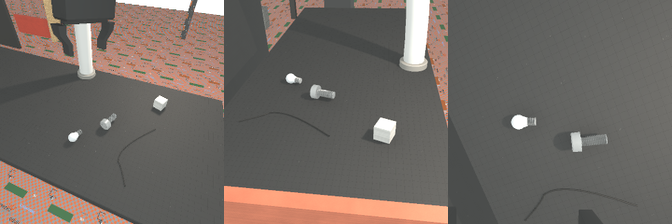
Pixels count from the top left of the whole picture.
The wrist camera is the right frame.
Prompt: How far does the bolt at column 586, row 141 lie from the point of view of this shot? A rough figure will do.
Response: 41cm

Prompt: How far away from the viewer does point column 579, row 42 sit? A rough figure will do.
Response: 43cm

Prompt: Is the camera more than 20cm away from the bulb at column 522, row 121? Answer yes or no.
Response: yes

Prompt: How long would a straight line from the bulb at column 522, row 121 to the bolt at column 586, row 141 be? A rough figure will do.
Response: 13cm

